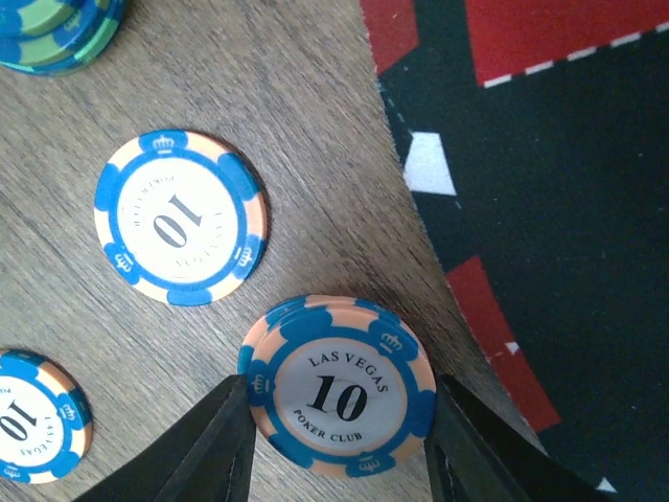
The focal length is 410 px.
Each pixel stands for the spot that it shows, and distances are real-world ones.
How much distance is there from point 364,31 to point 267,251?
0.164ft

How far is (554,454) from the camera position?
0.094 metres

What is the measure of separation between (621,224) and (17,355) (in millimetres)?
147

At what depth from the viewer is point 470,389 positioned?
95 millimetres

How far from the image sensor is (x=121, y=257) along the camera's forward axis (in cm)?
9.4

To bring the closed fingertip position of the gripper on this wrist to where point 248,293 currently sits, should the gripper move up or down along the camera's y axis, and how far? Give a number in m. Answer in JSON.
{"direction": "up", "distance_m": 0.024}

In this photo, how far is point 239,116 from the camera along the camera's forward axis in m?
0.087

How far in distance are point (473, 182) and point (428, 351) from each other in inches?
1.56

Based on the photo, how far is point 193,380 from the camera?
104mm

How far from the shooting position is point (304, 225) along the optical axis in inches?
3.57

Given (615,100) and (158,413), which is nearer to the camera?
(615,100)

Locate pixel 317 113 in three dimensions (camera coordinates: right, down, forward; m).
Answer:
(-0.003, -0.029, 0.085)

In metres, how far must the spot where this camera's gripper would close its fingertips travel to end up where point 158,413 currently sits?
0.050

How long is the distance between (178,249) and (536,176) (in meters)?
0.078

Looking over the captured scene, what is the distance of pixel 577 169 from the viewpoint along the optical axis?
79 millimetres

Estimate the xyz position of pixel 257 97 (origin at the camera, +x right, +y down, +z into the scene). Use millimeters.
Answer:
(-16, -32, 85)

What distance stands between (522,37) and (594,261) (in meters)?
0.046

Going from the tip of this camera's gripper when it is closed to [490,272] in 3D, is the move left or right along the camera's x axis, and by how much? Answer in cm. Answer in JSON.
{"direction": "right", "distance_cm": 3.2}

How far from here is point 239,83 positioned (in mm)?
85

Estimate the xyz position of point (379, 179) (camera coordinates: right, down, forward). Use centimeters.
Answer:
(1.0, -1.5, 8.6)

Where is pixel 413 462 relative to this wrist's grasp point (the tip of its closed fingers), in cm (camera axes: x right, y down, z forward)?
(1.9, 1.9, 0.7)

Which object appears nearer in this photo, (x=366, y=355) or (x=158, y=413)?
(x=366, y=355)

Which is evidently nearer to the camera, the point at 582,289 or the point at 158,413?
the point at 582,289

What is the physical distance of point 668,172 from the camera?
0.077 meters
